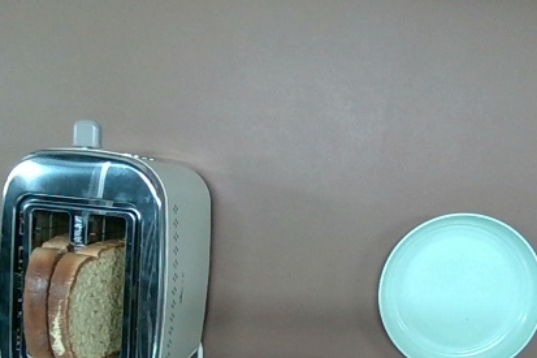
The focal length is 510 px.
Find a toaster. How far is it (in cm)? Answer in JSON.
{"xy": [82, 194], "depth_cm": 44.6}
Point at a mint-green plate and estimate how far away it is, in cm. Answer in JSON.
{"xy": [463, 283], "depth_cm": 61.8}
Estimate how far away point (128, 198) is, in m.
0.446
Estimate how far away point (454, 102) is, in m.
0.601
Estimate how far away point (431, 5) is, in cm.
59.0
